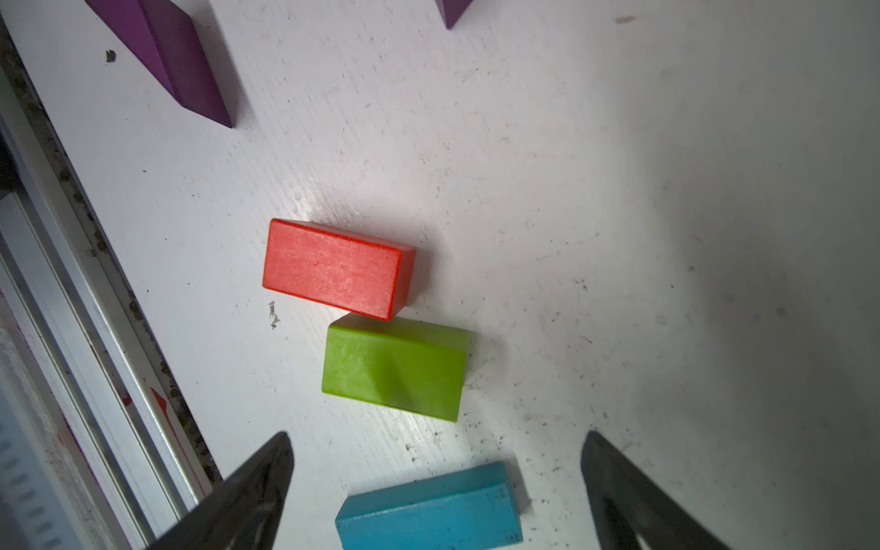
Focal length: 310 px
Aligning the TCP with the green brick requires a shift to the left.
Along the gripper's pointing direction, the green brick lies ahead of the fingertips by 0.039 m.
